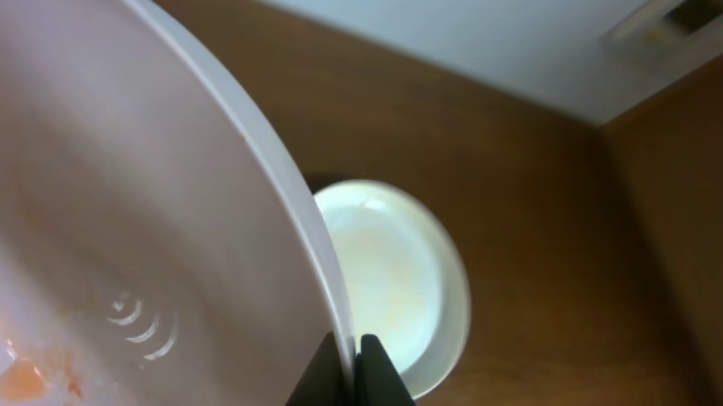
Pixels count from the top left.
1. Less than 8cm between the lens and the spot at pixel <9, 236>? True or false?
False
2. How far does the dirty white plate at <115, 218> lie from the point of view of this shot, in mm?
134mm
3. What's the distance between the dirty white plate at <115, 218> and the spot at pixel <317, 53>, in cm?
37.3cm
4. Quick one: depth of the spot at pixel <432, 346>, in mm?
361mm
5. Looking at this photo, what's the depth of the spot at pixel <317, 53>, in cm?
46.2cm
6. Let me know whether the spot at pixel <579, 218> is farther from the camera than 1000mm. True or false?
False
